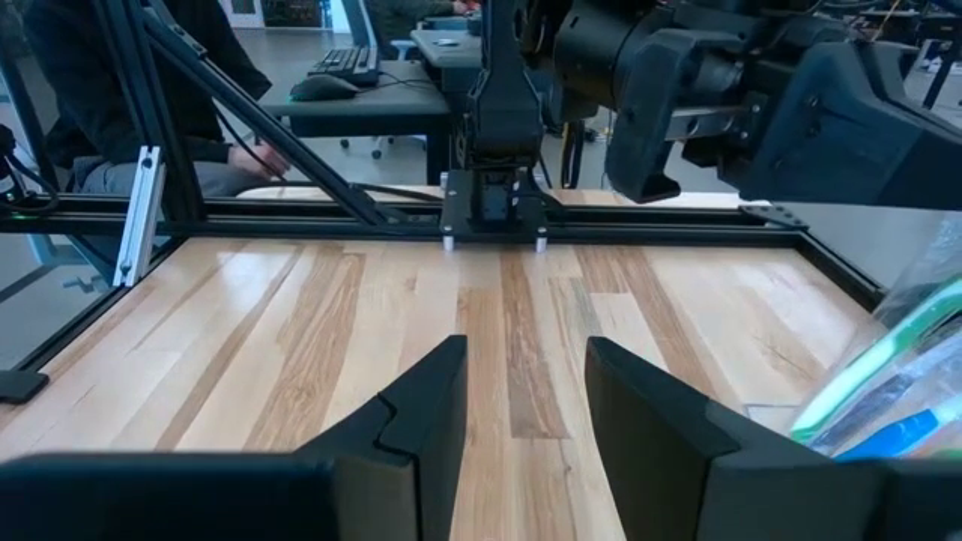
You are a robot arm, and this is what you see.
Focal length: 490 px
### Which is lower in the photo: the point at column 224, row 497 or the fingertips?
The point at column 224, row 497 is lower in the photo.

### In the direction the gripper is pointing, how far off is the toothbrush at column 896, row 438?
Looks like 7.6 centimeters.

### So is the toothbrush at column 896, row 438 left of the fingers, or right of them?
Pretty sure it's right.

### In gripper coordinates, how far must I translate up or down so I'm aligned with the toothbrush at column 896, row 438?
Move 8.6 centimeters down.

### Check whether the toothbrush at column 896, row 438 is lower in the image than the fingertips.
Yes.

